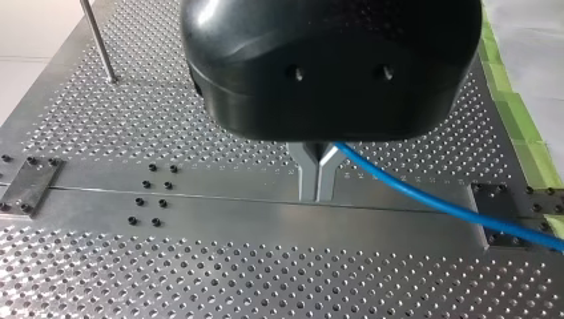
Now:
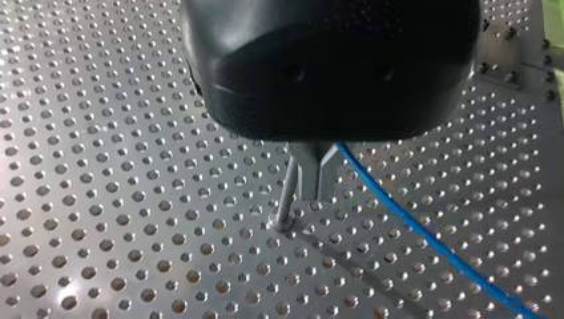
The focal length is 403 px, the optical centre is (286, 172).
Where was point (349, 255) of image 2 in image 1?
out of view
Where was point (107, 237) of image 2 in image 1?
out of view
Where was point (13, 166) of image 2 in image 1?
out of view
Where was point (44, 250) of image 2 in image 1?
out of view
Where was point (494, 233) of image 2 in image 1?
out of view
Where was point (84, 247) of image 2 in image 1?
out of view
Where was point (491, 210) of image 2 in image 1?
out of view
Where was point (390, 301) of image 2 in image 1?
out of view
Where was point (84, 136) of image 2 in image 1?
out of view
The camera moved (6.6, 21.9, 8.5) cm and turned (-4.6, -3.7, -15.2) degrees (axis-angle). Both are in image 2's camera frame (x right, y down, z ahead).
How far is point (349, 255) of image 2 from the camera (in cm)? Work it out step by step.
In image 1: out of view, so can't triangulate
Estimated depth ≈ 28.2 cm
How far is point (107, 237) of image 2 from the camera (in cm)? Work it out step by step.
In image 1: out of view, so can't triangulate
Estimated depth ≈ 26.6 cm
